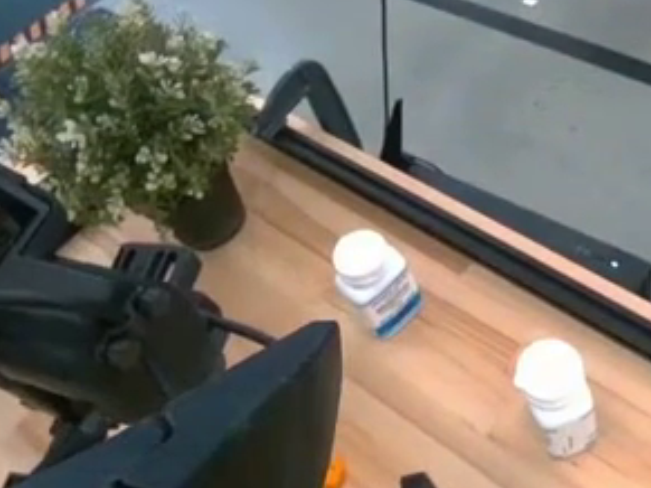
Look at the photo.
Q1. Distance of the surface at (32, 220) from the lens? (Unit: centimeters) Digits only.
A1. 35.4

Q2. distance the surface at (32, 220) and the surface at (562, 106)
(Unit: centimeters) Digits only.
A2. 162.7

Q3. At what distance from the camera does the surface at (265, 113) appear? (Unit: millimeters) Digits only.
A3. 714

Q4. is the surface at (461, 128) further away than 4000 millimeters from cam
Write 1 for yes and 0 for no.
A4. 0

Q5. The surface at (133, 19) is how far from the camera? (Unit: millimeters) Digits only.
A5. 558

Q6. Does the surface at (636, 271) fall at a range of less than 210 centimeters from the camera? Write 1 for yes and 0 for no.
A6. 1

